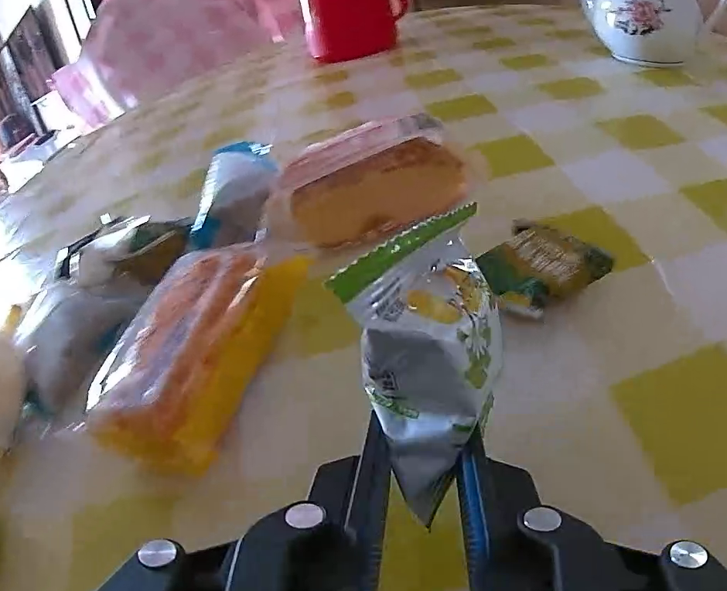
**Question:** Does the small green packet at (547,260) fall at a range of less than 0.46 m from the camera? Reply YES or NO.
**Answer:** YES

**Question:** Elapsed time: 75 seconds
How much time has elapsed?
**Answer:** 75 seconds.

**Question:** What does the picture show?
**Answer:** A black gripper holds a small snack packet over a checked tablecloth, with other wrapped snacks, a red mug or jug and a white floral pot around it.

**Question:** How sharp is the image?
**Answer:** Somewhat blurry, especially on the left.

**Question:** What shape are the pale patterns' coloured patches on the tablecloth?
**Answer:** They are squares or rectangles in a check pattern.

